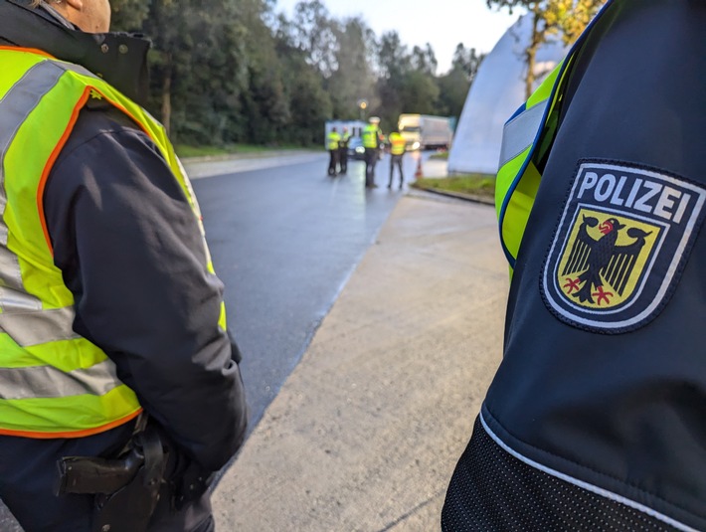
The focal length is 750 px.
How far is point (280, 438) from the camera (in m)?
1.44
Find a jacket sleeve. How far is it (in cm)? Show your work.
Pixel: (145, 282)
Opposite edges: (80, 118), (220, 464)
Apparent size = √((220 − 80)² + (464 − 118)²) = 373 px
Actual size ≈ 56.0 cm
Distance = focal length × actual size ÷ apparent size = 750 × 56.0 ÷ 373 = 112.6 cm
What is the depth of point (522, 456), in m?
1.04
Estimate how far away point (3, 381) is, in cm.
113.4
